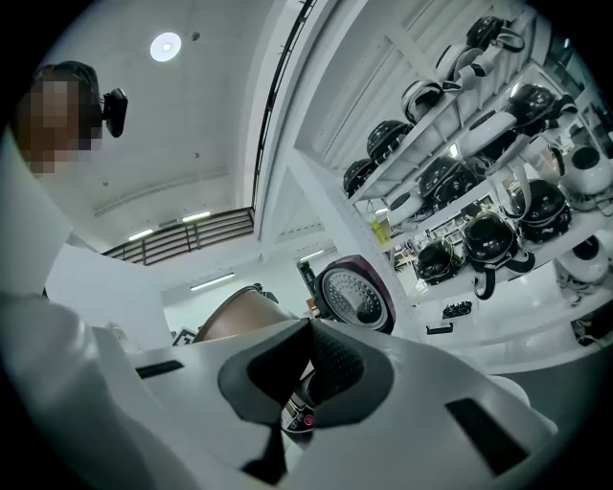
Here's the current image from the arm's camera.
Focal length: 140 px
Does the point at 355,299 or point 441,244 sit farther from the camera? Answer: point 441,244
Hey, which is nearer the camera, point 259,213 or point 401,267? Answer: point 259,213
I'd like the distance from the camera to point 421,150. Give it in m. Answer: approx. 0.8 metres
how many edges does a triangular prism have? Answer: A triangular prism has 9 edges.
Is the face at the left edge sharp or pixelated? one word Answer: Pixelated
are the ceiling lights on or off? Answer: The ceiling lights are on.
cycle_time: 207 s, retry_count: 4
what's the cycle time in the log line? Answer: The cycle time is 207 s.
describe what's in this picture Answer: A fisheye view past a white gripper with dark pads shows a tan rounded object and a dark-rimmed perforated round piece in front, shelves of black and white headset-like gear on the right, and a person with a blurred face on the left.
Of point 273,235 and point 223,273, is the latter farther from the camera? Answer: yes
